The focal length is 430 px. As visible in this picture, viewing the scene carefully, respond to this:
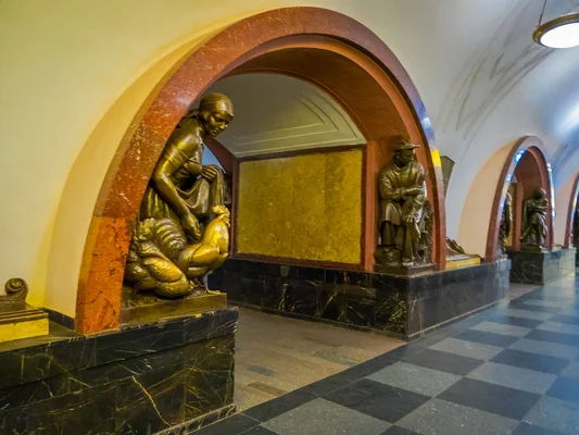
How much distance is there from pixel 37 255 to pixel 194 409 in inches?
52.1

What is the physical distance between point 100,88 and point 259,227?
344 centimetres

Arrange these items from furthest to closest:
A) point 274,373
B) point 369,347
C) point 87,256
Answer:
1. point 369,347
2. point 274,373
3. point 87,256

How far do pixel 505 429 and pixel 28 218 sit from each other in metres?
3.14

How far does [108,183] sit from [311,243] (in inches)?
132

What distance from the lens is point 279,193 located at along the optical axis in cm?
571

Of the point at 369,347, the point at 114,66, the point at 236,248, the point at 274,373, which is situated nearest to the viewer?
the point at 114,66

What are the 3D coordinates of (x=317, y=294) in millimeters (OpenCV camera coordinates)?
(351, 946, 5278)

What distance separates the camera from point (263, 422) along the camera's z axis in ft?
8.61

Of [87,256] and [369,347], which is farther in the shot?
[369,347]

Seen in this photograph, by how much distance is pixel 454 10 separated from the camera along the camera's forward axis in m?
4.59

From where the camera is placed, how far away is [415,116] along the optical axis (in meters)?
5.03

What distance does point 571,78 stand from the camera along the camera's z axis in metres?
8.34

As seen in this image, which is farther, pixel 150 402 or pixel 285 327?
pixel 285 327

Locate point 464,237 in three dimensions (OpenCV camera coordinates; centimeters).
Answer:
(307, 35, 742)

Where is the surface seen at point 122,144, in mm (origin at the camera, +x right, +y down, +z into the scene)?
(-925, -406, 2393)

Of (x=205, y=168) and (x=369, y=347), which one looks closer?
(x=205, y=168)

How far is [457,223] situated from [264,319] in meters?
4.03

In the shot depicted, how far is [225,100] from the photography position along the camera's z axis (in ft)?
9.24

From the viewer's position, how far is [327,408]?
2.84m

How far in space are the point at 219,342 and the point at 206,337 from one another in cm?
12

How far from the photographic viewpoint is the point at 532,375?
3.54 metres

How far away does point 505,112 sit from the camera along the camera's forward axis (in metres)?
7.36
